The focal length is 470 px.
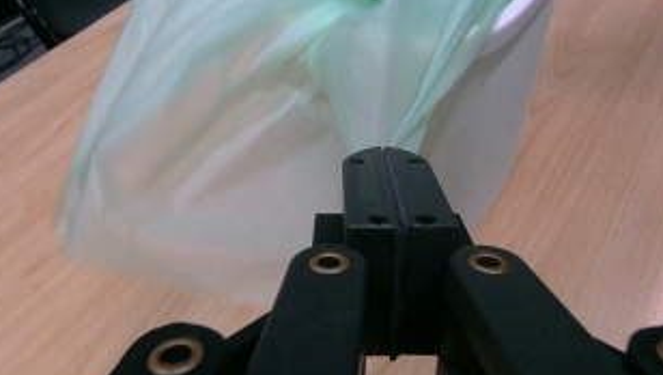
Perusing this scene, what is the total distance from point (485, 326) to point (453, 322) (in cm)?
1.7

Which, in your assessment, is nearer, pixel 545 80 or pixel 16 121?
pixel 545 80

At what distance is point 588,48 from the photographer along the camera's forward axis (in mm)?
362

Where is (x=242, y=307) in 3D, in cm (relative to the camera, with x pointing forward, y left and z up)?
(27.2, 5.1, -6.9)

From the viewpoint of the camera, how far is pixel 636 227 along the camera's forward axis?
10.28 inches

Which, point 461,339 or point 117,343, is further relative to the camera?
point 117,343

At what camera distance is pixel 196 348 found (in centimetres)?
5.7

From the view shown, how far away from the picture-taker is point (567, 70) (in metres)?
0.351

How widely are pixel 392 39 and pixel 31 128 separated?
15.69 inches

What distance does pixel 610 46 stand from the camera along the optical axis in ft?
1.177

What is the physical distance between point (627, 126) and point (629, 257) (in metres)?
0.103

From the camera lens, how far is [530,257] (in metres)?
0.261

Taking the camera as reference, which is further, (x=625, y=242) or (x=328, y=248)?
(x=625, y=242)

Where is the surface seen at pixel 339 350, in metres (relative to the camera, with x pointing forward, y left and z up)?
(0.056, -0.001, -0.019)

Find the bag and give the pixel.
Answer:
[207, 130]

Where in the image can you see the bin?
(494, 95)

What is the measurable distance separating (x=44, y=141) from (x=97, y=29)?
179 millimetres

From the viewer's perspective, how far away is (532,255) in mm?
262

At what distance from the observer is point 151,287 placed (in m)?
0.291
